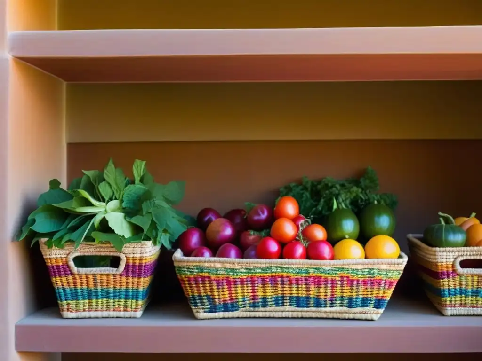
how far away is the orange fruit seen at (381, 247) from the camera in this shot
Around 4.5 ft.
How far away from the viewer does the basket rim seen at (290, 262) sit?
Depth: 4.4 ft.
Estimate how far the woven basket seen at (288, 287) lies from the basket rim seen at (290, 262) in the physical scene.
Approximately 0.2 ft.
Give an estimate of the distance between the fresh herb bunch seen at (108, 209) and pixel (268, 301).
My estimate is 1.2 ft.
What distance separates the woven basket seen at (288, 287) from the camera?
Approximately 4.5 ft.
Need to know if pixel (156, 107) is further from the camera than the fresh herb bunch seen at (108, 209). (Y/N)
Y
If I'm looking through this camera, how far away is pixel (407, 121)?
Estimated at 5.5 ft.
